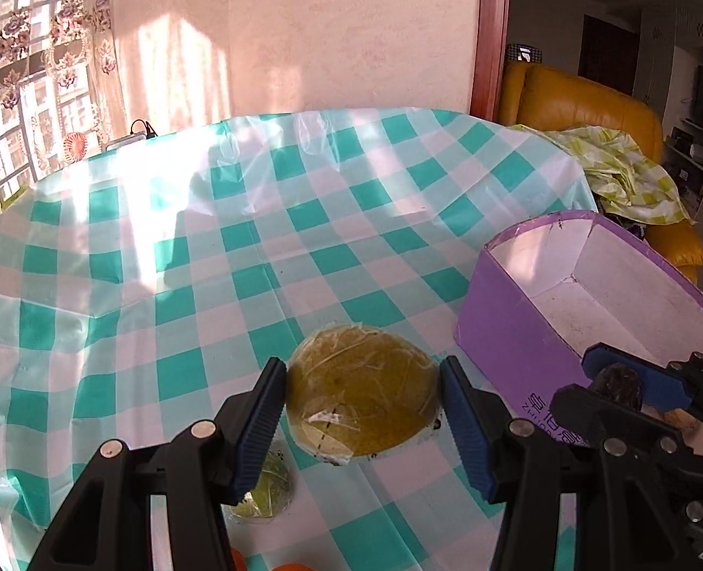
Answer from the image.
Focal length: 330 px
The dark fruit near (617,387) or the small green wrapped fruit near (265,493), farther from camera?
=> small green wrapped fruit
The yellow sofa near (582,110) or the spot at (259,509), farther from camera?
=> yellow sofa near (582,110)
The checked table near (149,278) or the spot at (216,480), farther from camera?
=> checked table near (149,278)
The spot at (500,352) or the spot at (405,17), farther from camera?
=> spot at (405,17)
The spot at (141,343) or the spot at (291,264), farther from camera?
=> spot at (291,264)
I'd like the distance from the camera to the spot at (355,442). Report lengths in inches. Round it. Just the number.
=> 4
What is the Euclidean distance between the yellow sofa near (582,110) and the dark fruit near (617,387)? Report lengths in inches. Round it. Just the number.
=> 58
